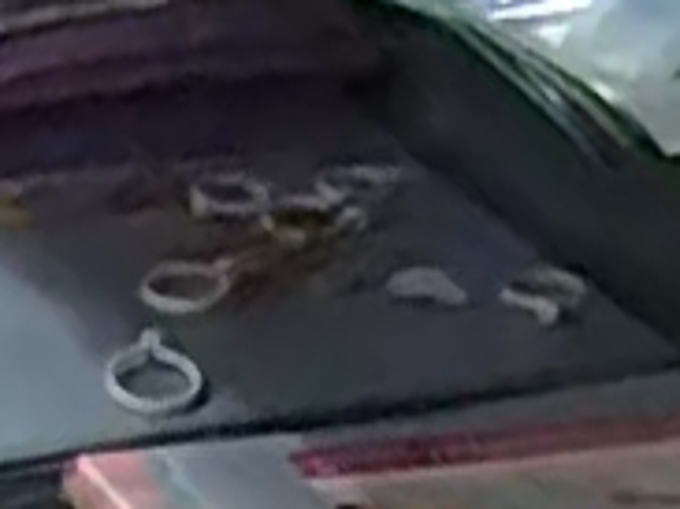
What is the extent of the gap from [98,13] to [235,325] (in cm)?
24.1

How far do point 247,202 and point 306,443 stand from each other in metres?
0.279

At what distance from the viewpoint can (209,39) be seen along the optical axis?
1.231m

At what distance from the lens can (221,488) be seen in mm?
778

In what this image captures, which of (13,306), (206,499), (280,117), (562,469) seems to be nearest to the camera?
(206,499)

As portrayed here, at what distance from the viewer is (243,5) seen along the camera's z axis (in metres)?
1.247

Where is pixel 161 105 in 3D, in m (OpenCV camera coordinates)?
(-0.100, -0.084, 1.193)

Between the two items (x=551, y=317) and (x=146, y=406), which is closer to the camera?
(x=146, y=406)

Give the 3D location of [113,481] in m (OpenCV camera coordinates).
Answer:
(-0.085, 0.085, 0.791)

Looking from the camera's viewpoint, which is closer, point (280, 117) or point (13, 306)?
point (13, 306)

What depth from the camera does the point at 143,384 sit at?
90.0 cm

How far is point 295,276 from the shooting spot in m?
1.018

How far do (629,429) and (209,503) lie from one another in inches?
8.00

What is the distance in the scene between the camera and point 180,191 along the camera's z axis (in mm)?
1098

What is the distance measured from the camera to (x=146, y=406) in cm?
90.0

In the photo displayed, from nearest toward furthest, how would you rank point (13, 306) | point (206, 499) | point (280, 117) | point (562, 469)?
point (206, 499) < point (562, 469) < point (13, 306) < point (280, 117)

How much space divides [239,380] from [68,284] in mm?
93

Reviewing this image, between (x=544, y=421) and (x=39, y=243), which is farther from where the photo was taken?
(x=39, y=243)

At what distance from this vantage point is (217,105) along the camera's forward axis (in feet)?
4.001

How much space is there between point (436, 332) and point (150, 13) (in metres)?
0.277

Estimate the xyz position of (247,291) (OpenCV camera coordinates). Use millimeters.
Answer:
(-44, 17, 996)

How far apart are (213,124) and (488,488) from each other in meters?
0.419

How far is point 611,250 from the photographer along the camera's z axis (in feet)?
3.281
